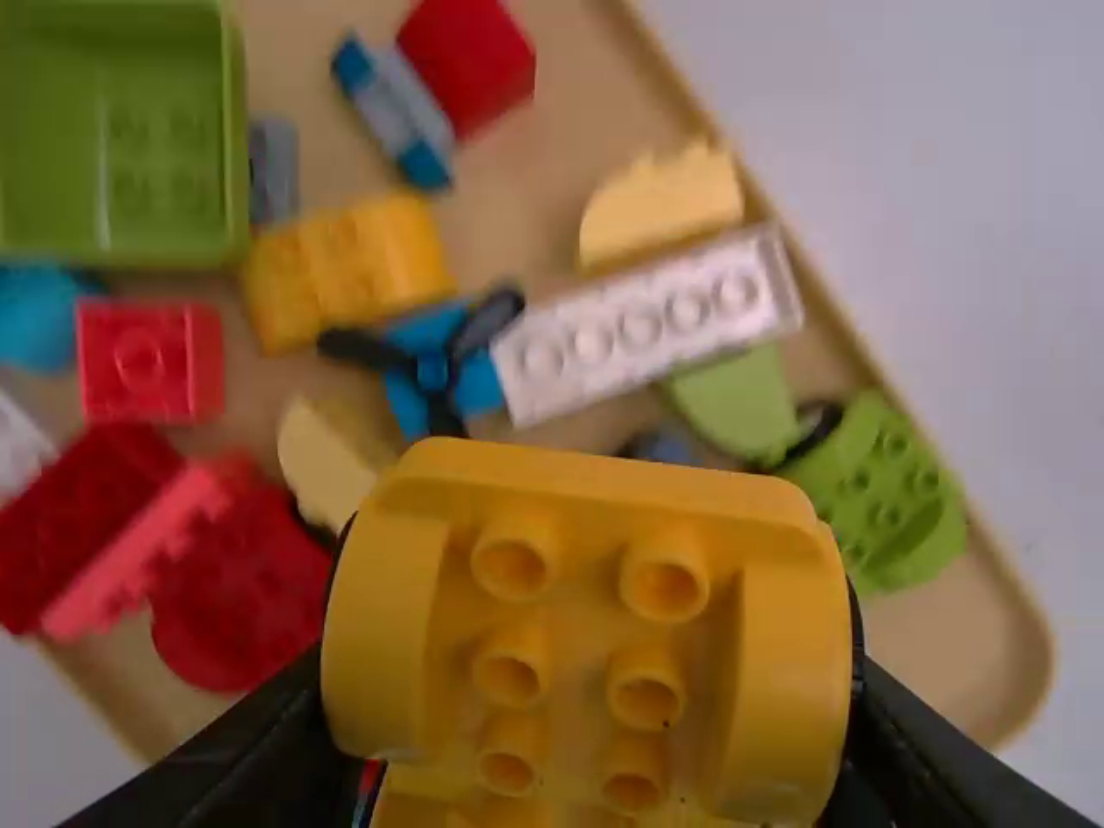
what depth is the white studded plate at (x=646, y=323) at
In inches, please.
About 8.1 inches
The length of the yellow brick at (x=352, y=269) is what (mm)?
About 60 millimeters
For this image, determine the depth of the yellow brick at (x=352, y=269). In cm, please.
About 19.5 centimeters
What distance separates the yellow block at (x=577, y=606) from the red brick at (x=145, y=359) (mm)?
About 174 millimeters
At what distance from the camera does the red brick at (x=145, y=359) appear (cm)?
About 19.1 centimeters
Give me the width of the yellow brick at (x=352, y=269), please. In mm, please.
About 34 millimeters
